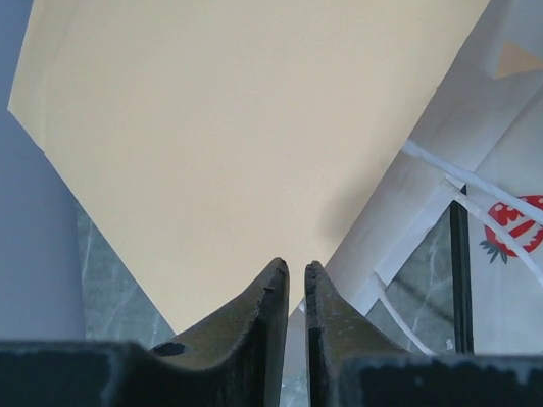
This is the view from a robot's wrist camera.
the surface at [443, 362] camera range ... 3.1 cm
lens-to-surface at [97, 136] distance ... 26.2 cm
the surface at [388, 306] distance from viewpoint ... 25.7 cm
